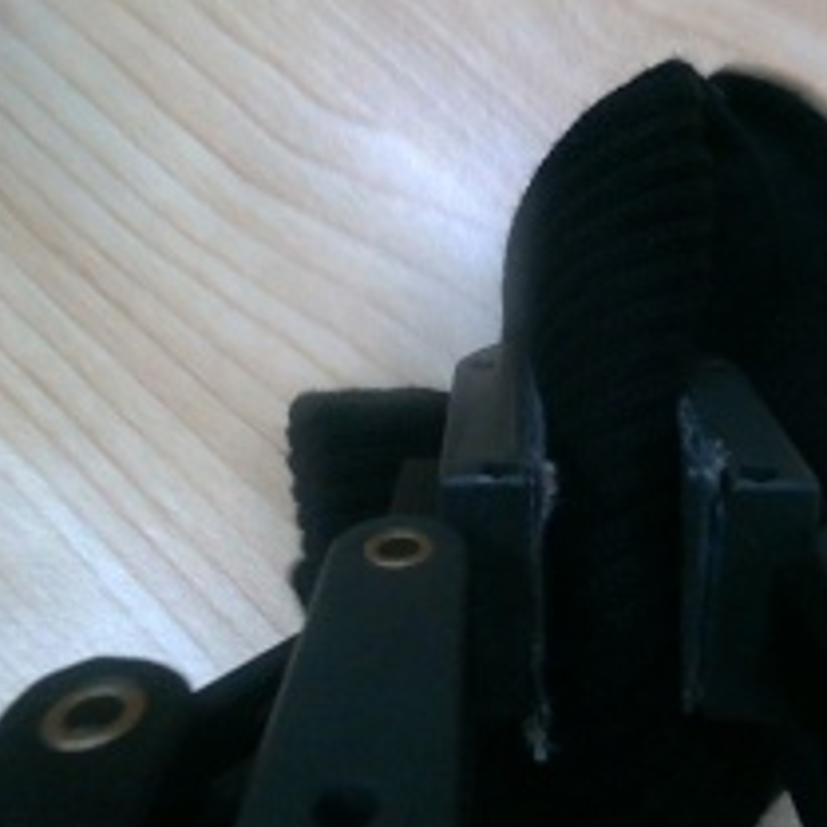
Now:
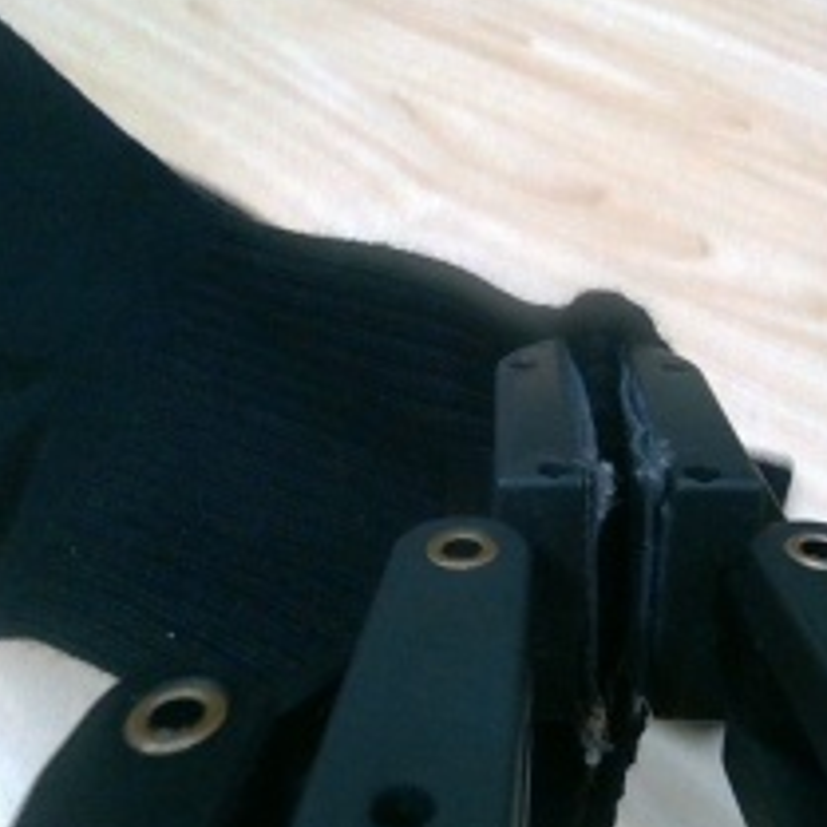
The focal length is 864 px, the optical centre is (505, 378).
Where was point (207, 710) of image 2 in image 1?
on the gripper
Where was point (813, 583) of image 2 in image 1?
on the gripper
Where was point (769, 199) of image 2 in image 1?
out of view
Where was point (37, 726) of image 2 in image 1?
out of view
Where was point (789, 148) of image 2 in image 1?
out of view
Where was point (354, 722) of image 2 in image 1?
on the gripper
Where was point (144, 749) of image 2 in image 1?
on the gripper
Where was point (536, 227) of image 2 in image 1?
out of view
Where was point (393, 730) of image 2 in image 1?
on the gripper
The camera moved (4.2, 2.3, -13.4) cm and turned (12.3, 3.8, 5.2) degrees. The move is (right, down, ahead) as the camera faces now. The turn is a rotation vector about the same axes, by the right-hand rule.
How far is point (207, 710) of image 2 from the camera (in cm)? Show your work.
Same point in image 1: it moves with the camera, so can't triangulate
Estimated depth: about 5.8 cm
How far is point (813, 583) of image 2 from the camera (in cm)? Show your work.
Same point in image 1: it moves with the camera, so can't triangulate
Estimated depth: about 6.7 cm
